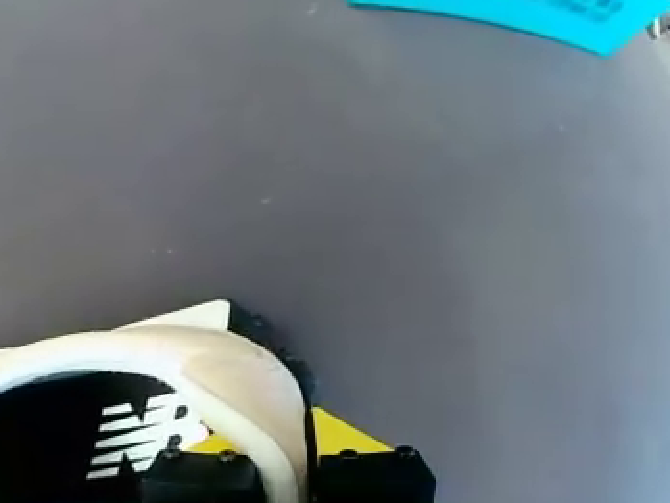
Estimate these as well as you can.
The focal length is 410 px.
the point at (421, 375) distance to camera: 8.6 in
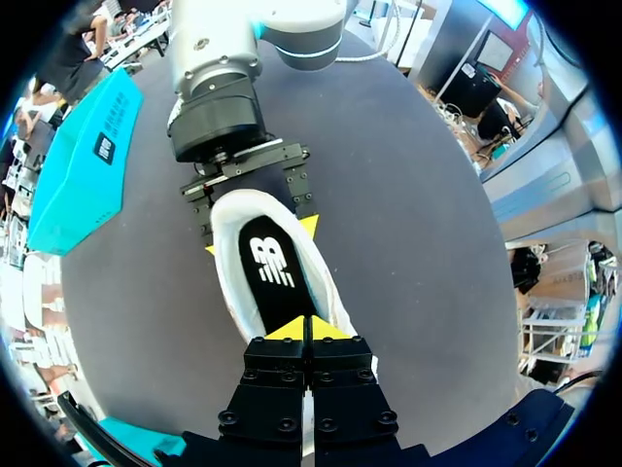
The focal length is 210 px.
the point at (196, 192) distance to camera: 7.2 in
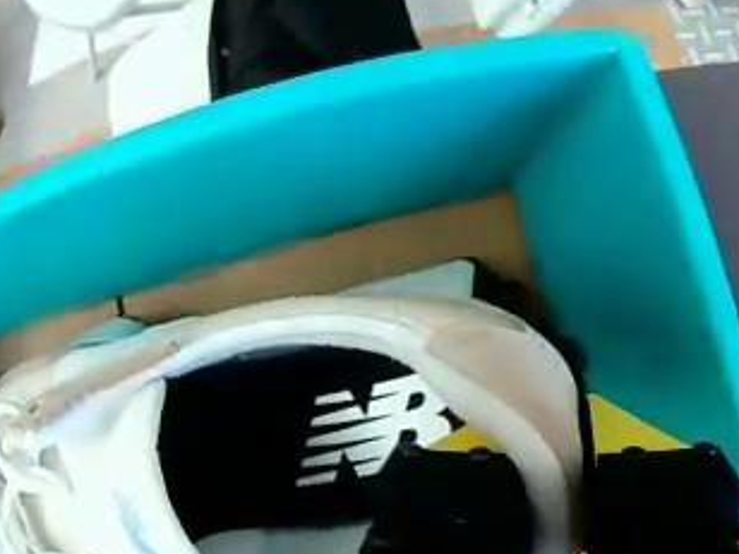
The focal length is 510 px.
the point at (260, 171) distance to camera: 5.2 in
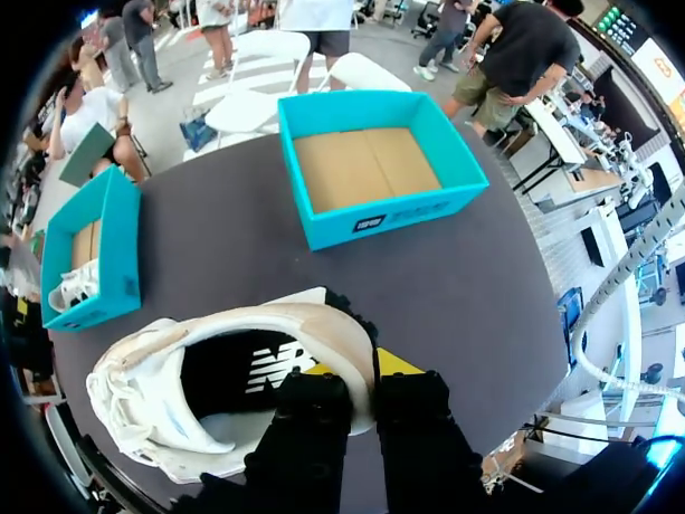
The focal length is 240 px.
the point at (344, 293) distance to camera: 17.4 in
